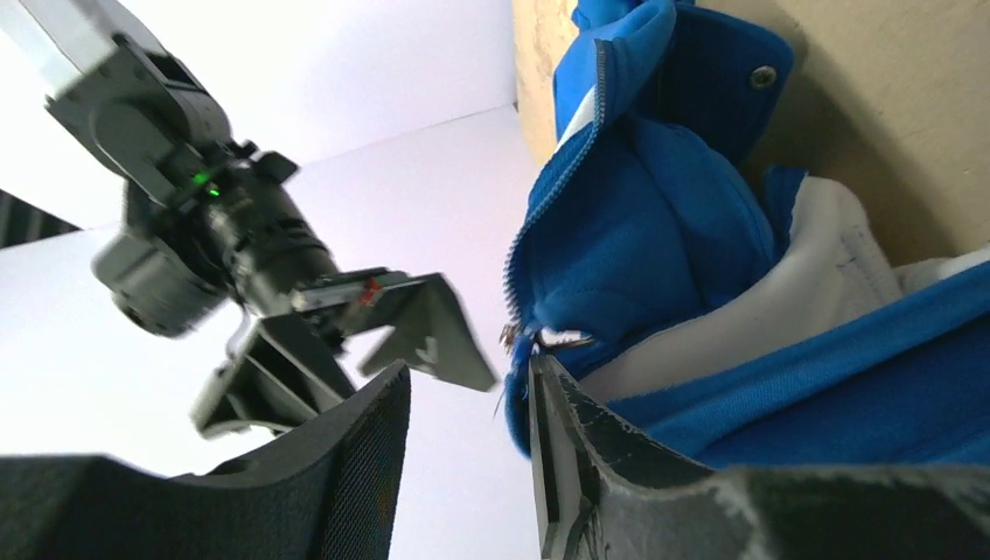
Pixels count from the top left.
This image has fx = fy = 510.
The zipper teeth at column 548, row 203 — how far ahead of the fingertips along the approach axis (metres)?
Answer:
Approximately 0.057 meters.
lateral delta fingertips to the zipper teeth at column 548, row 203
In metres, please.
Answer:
Right 0.026 meters.
